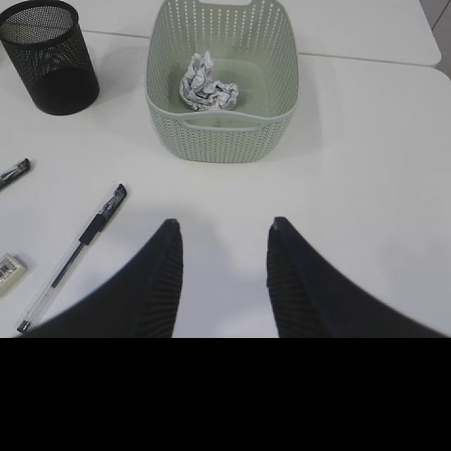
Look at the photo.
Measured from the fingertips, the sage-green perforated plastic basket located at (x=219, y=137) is 8.4 inches away.
